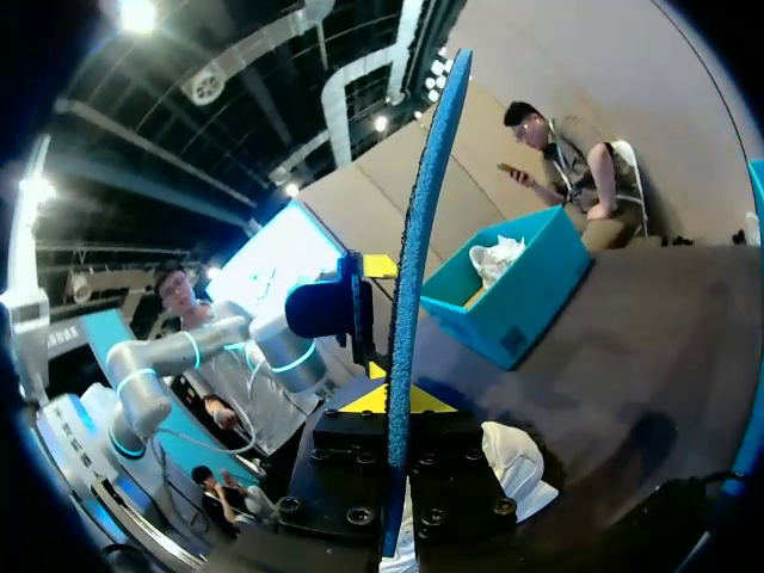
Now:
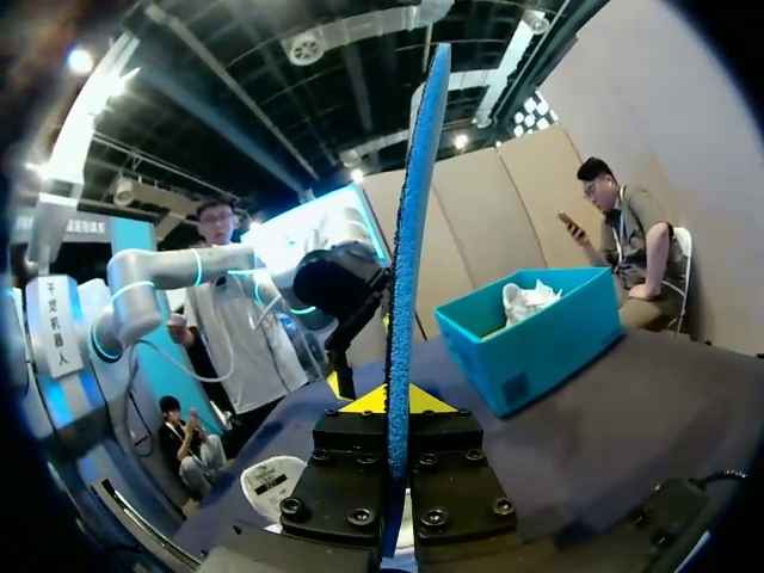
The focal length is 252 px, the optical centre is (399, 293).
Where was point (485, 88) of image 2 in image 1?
[389, 66]
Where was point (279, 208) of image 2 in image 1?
[230, 247]
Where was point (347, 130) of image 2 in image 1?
[269, 150]
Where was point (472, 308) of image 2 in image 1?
[447, 281]
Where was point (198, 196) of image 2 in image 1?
[150, 265]
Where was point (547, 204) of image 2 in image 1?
[484, 159]
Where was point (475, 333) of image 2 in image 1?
[459, 303]
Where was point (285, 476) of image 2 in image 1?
hidden
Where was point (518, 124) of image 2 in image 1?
[431, 89]
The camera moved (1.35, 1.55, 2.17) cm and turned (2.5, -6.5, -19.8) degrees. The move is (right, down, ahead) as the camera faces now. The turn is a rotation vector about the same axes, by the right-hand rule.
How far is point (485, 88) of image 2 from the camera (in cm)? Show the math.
In image 1: (389, 66)
Lens distortion: too large to triangulate
Depth ≈ 373.9 cm
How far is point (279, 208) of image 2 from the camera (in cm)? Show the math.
In image 1: (230, 247)
Lens distortion: too large to triangulate
Depth ≈ 537.7 cm
